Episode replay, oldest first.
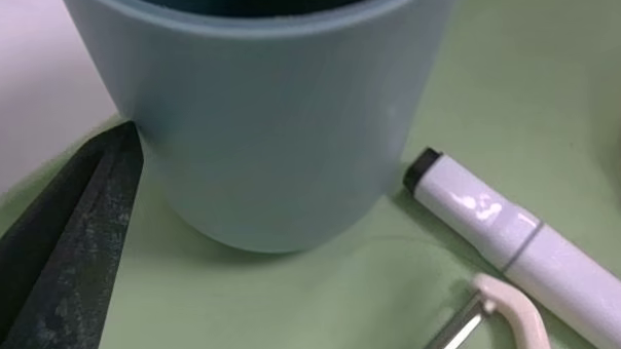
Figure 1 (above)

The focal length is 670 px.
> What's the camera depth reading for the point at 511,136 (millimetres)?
About 201 millimeters.
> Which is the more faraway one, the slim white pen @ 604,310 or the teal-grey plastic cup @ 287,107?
The slim white pen.
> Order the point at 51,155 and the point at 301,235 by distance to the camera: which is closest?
The point at 301,235.
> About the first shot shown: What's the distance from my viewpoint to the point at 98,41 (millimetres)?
About 97 millimeters.
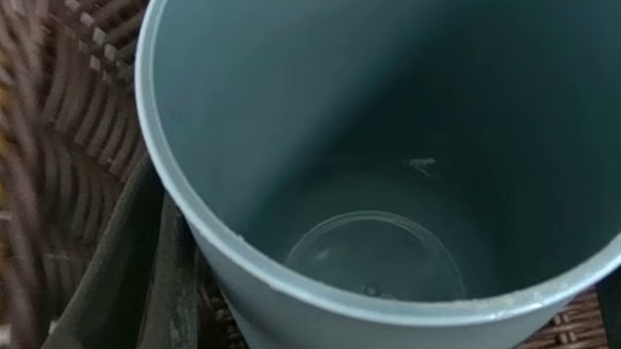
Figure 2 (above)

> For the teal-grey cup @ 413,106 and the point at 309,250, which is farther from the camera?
The point at 309,250.
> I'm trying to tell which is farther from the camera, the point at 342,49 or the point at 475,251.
The point at 475,251.
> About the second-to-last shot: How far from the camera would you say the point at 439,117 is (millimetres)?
About 204 millimeters.
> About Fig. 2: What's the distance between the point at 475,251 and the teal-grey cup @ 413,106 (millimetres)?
About 41 millimeters.
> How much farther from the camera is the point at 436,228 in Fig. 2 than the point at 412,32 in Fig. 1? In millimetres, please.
77 millimeters.
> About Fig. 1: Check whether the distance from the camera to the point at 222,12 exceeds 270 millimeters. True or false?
False.
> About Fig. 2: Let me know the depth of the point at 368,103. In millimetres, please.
About 150 millimeters.
